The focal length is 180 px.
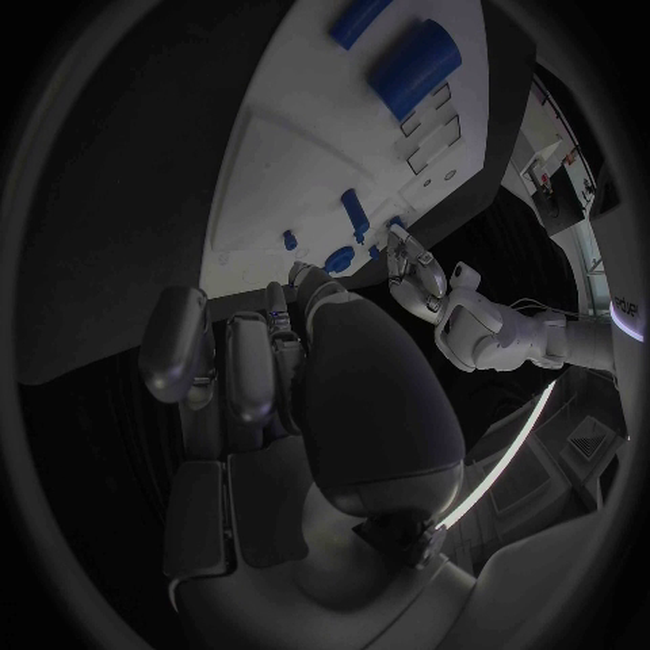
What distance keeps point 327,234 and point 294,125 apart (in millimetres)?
139

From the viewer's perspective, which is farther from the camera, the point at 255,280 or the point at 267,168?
the point at 255,280

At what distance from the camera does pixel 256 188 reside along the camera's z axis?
0.111m

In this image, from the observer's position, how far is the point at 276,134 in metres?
0.084

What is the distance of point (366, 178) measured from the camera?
155mm

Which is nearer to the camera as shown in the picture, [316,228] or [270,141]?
[270,141]

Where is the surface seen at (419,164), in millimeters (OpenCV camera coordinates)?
(104, -136, 148)

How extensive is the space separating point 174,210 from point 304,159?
10.3 centimetres

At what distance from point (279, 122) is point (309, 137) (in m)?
0.027

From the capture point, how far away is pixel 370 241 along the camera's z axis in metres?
0.326

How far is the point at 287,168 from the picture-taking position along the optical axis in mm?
109

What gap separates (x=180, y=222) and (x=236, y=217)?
0.165ft

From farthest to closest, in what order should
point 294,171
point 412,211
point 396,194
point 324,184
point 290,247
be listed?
point 412,211 > point 396,194 > point 290,247 > point 324,184 > point 294,171

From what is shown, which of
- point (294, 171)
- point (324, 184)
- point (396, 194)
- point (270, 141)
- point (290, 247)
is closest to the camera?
point (270, 141)

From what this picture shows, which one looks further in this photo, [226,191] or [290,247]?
[290,247]

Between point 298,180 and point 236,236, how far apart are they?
0.209ft

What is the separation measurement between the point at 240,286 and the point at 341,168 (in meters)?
0.182

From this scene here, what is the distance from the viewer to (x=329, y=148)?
0.116 metres

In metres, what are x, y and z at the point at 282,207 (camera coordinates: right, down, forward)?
(-0.032, -0.079, 0.140)

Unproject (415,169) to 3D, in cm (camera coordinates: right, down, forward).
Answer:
(10.2, -13.3, 15.3)

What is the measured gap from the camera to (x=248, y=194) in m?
0.111

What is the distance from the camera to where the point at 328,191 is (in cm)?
15.0

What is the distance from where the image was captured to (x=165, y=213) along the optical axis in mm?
99
